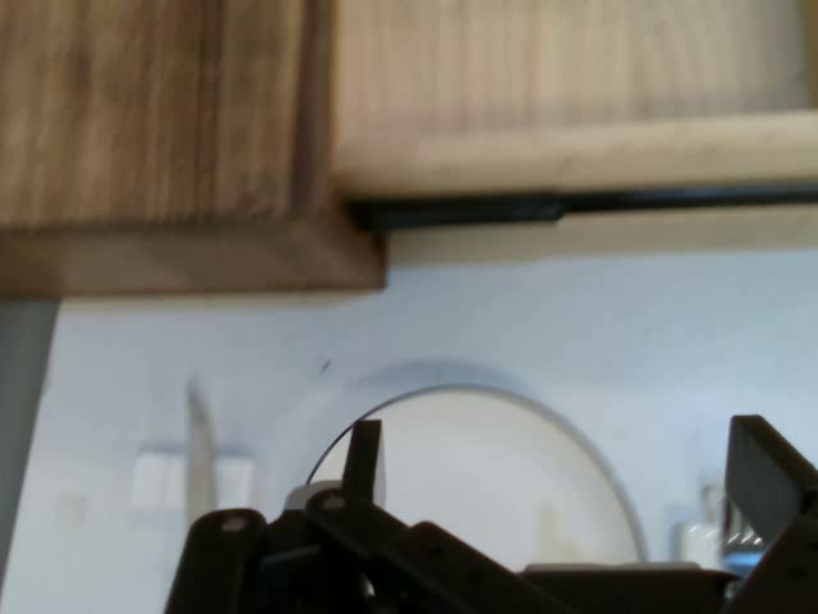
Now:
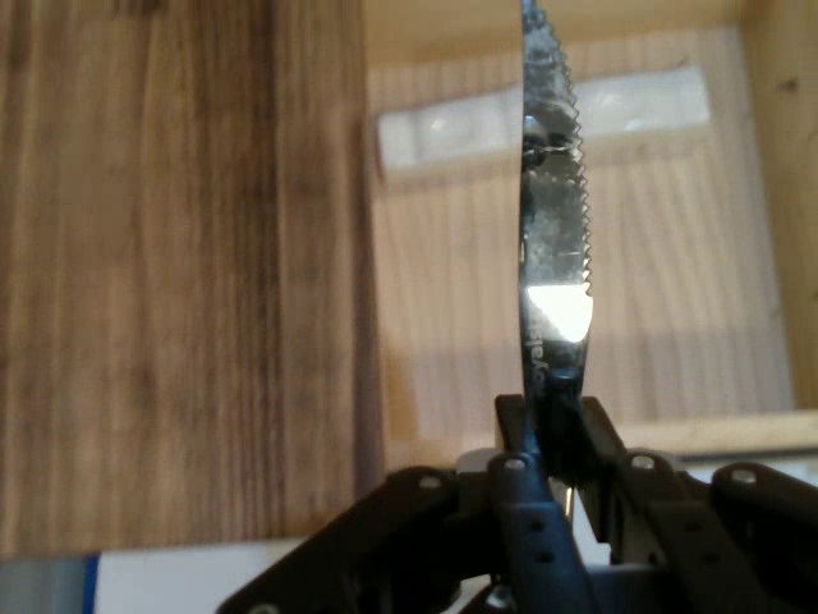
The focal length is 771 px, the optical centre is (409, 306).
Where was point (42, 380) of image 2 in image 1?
out of view
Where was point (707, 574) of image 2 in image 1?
on the gripper
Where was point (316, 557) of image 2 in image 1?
on the gripper
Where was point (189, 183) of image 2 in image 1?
out of view
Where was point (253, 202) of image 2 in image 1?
out of view
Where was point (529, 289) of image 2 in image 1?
out of view
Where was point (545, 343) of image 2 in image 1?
out of view
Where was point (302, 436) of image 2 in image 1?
[237, 118]
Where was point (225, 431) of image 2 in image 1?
[157, 113]
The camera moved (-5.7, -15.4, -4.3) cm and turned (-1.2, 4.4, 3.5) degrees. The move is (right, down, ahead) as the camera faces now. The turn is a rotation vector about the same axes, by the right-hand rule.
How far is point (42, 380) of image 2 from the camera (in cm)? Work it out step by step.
Match in image 1: out of view, so can't triangulate
Depth ≈ 41.2 cm
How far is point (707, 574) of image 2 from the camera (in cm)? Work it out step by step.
Match in image 1: it moves with the camera, so can't triangulate
Depth ≈ 9.8 cm
